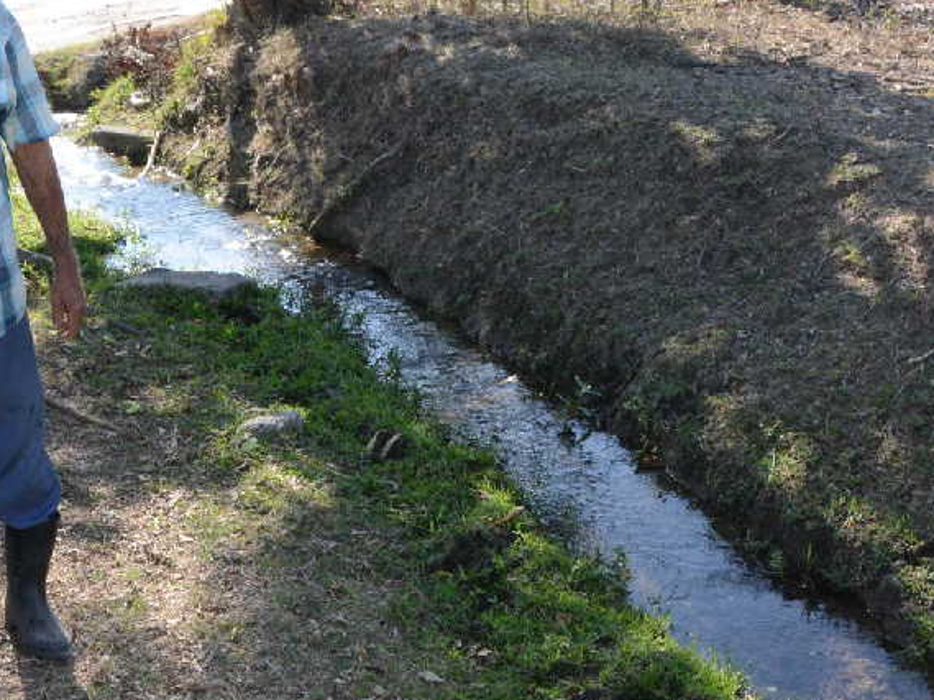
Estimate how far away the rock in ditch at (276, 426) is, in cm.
511.3
